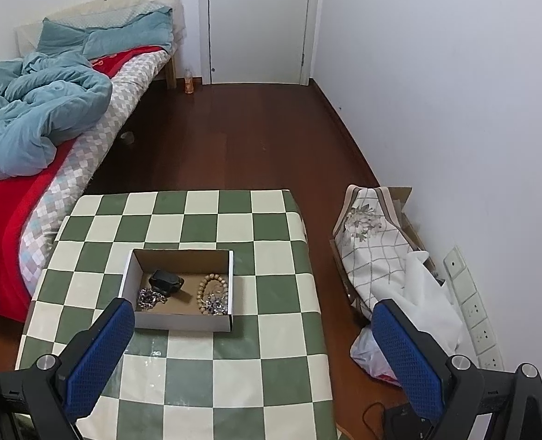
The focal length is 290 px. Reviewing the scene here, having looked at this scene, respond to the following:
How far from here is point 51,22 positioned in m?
1.405

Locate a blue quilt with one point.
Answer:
(4,127)

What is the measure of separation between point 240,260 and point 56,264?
0.408 m

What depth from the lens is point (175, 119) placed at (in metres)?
1.827

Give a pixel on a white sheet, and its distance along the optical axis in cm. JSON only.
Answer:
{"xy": [402, 270], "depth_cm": 81.6}

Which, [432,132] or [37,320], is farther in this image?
[432,132]

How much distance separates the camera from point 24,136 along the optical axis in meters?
0.524

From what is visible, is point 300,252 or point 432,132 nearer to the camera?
point 300,252

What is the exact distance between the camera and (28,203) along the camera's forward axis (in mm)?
533

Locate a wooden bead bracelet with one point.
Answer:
[210,285]

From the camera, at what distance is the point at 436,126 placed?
859mm

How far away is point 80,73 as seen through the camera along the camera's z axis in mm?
809

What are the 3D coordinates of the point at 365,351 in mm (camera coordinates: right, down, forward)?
(299, 406, 785)

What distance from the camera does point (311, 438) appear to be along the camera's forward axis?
334mm

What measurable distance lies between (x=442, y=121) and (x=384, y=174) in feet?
1.606

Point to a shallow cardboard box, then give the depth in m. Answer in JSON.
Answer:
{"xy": [180, 321], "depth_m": 0.410}

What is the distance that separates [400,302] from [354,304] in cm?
18.7

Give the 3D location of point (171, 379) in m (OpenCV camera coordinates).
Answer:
(-0.153, 0.252, 0.380)

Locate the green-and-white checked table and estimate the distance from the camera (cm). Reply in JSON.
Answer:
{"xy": [207, 395], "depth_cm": 37.0}

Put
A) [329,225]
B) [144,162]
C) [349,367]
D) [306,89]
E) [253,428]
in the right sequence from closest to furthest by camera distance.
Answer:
[253,428], [349,367], [329,225], [144,162], [306,89]

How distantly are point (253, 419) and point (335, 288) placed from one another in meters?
0.732

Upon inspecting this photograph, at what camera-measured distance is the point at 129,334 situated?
9.8 cm
